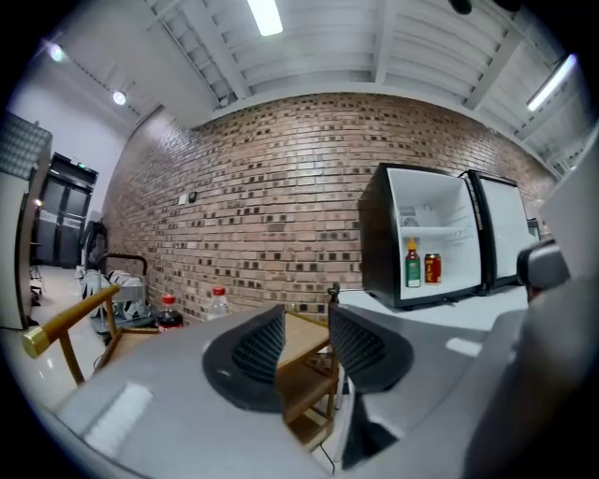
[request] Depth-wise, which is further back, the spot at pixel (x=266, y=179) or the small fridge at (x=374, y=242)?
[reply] spot at pixel (x=266, y=179)
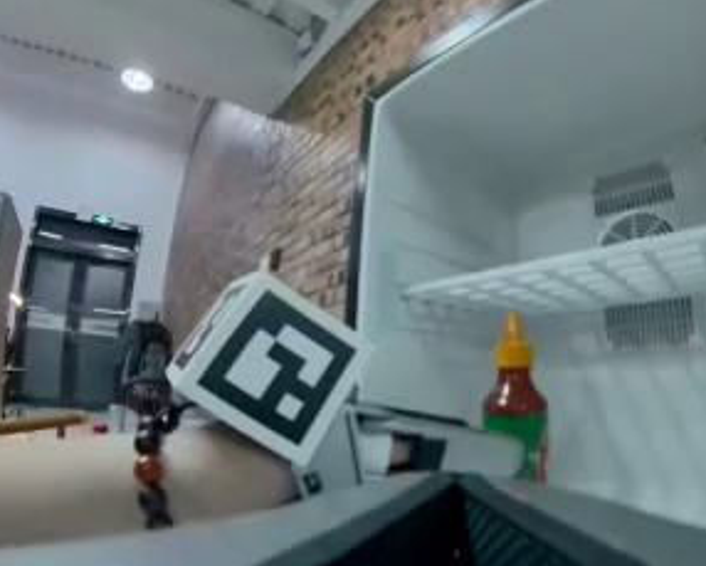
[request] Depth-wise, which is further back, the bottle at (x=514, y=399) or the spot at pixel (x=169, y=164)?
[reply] spot at pixel (x=169, y=164)
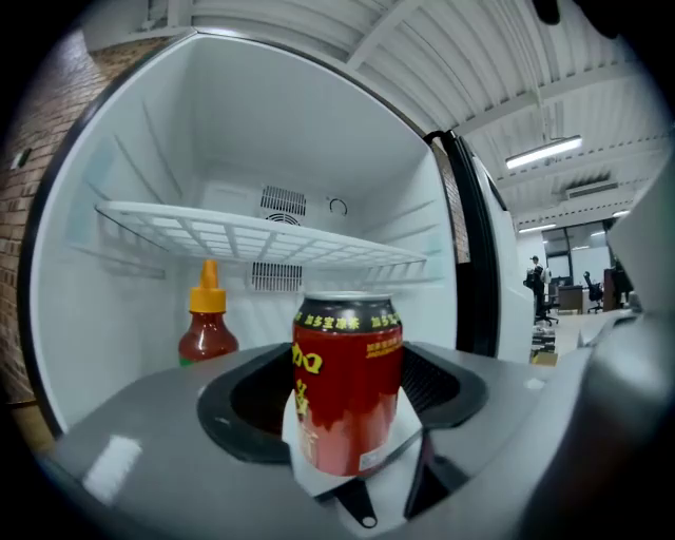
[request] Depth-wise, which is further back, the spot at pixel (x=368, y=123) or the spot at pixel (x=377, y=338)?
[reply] spot at pixel (x=368, y=123)
